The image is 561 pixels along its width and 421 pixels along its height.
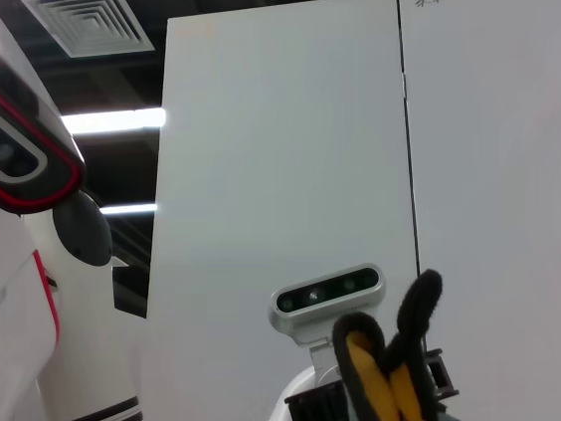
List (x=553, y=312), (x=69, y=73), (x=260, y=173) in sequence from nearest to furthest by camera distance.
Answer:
(x=553, y=312) → (x=260, y=173) → (x=69, y=73)

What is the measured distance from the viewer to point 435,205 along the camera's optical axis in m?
0.83

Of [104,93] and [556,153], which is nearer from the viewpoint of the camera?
[556,153]

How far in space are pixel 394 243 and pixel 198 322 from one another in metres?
0.30

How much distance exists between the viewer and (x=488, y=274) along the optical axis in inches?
31.30

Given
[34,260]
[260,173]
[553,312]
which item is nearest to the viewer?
[34,260]

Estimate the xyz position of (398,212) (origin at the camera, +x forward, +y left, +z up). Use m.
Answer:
(0.842, -0.165, -0.003)

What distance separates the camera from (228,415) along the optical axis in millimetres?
807

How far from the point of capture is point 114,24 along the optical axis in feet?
8.10

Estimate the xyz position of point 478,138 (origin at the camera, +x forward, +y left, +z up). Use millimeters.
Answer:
(847, -276, 100)

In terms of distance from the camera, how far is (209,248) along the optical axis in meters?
0.89

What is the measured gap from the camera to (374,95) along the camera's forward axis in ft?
2.95

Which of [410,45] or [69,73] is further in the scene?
[69,73]

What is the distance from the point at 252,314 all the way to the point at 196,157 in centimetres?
26.3

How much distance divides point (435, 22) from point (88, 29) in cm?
195.2

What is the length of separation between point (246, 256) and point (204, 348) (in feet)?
0.47

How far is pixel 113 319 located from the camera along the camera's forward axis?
18.83 inches

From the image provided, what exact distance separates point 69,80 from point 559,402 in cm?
270.3

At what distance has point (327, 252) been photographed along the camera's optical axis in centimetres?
84.6

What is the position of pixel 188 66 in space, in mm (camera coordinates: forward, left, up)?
(997, 152, 238)

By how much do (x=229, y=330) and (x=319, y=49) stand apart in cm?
45.3

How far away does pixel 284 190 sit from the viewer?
0.89m

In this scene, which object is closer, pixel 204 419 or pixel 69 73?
pixel 204 419
